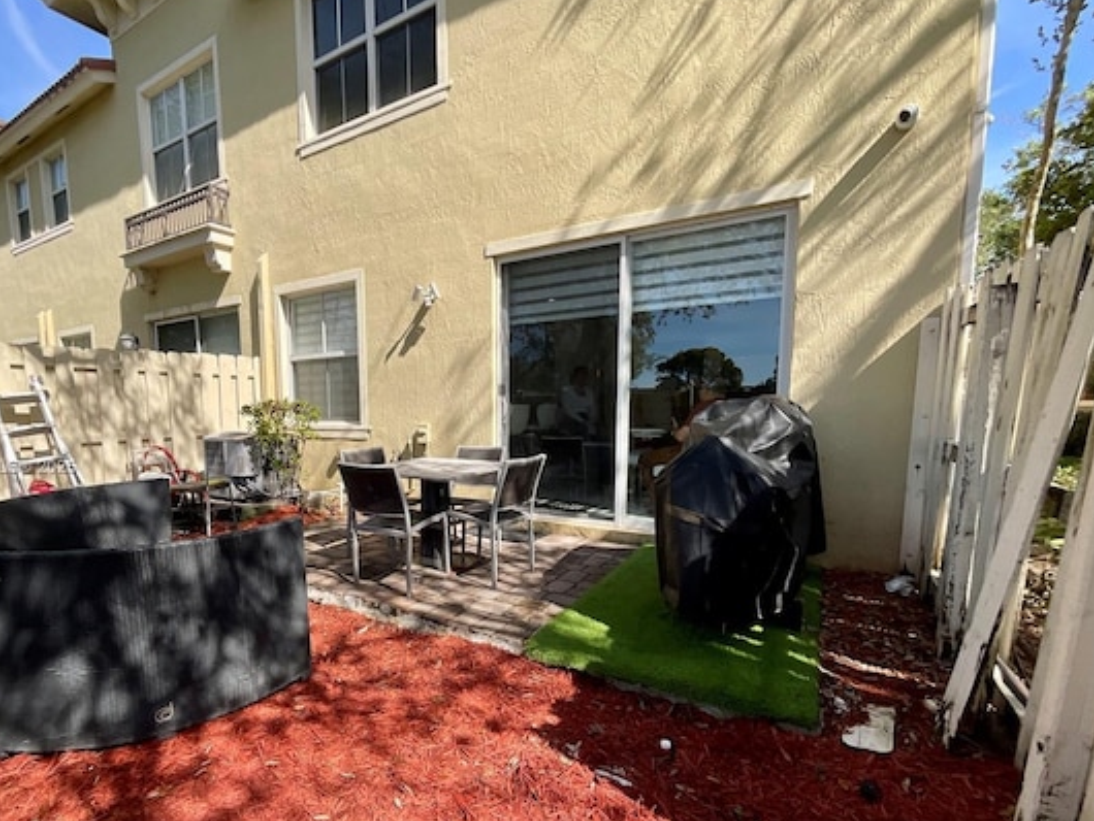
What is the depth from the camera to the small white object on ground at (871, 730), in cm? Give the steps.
Edges: (841, 735), (894, 735)
True size parallel to the image plane: about 23.1 cm
Apparent size = 894 - 841 = 53 px
Focal length: about 560 px
Depth = focal length * true size / apparent size = 560 * 23.1 / 53 = 244.1 cm
